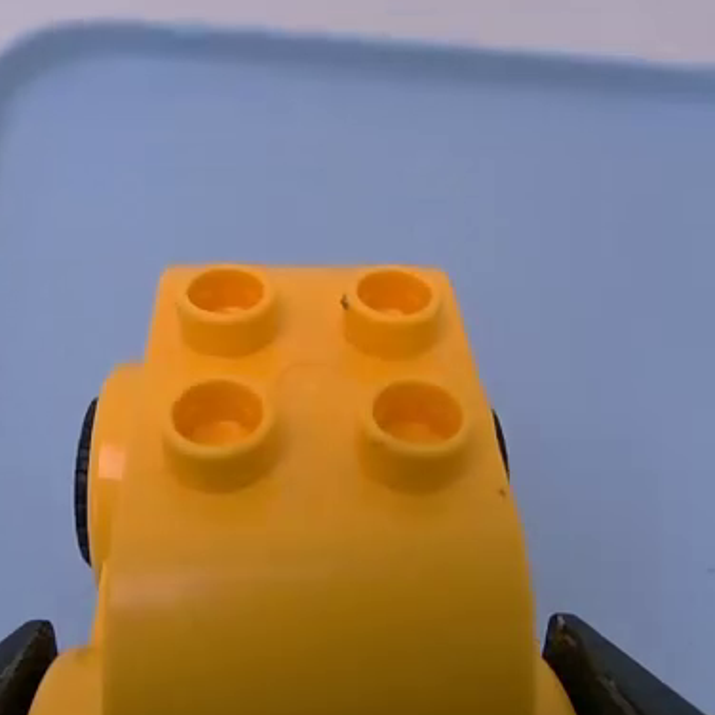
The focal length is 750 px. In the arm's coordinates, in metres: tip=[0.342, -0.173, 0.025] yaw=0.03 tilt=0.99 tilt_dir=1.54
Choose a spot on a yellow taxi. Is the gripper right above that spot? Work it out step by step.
Yellow taxi: pixel (316, 588)
Where the gripper would land: (304, 660)
Offset right in the image ≈ -0.003 m
Offset up in the image ≈ -0.003 m
Image right, in the arm's axes = (cos(yaw), sin(yaw)) = (cos(0.03), sin(0.03)) = (1.000, 0.030)
Image up, in the arm's axes = (-sin(yaw), cos(yaw)) = (-0.030, 1.000)
Move = offset right · image right + offset up · image up = -0.003 · (1.000, 0.030) + (-0.003) · (-0.030, 1.000) = (-0.003, -0.003) m
New position = tip + move = (0.342, -0.173) + (-0.003, -0.003) = (0.339, -0.176) m
Length of the move = √((-0.003)² + (-0.003)²) = 0.004 m
Lined up (within 0.02 m)? 0.004 < 0.02, so yes
